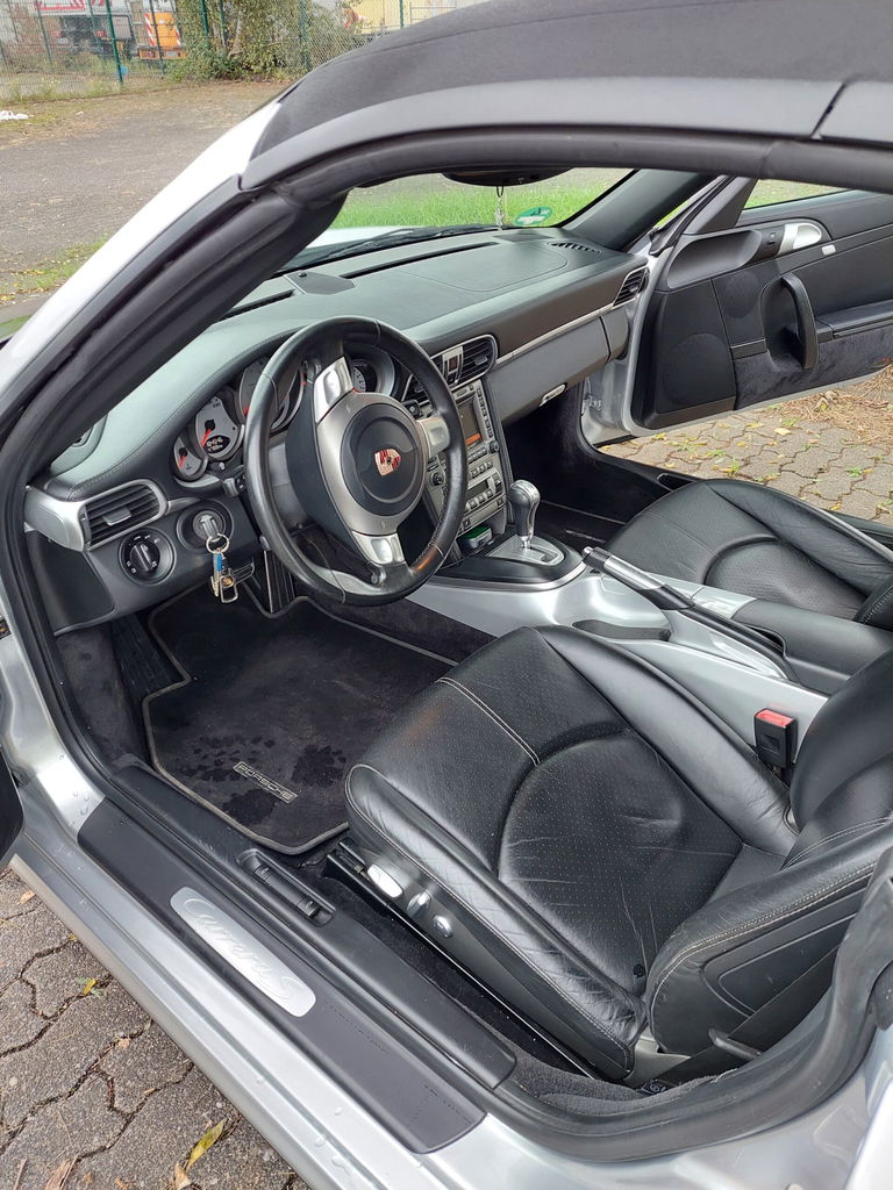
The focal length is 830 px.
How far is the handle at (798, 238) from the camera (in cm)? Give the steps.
Opposite edges: (781, 239), (824, 232)
Physical size ≈ 11.2 cm
Apparent size = √((824 − 781)² + (239 − 232)²) = 44 px
Distance = focal length × physical size / apparent size = 830 × 11.2 / 44 = 211.3 cm
